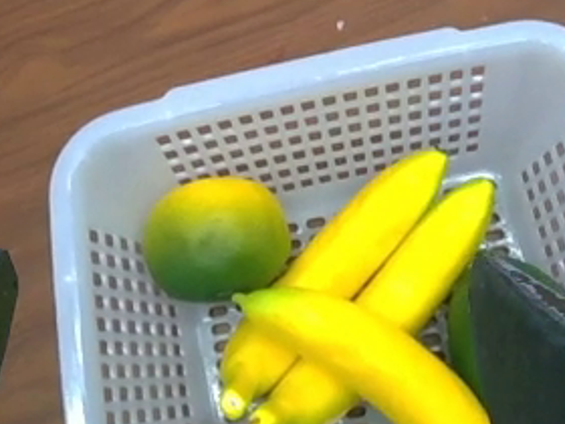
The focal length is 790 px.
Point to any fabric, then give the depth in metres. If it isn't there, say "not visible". not visible
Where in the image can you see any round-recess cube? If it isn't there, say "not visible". not visible
Point to any bananas, then give the depth in metres. If it isn't there, say "not visible". <380, 283>, 0.395 m
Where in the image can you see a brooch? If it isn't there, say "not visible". not visible
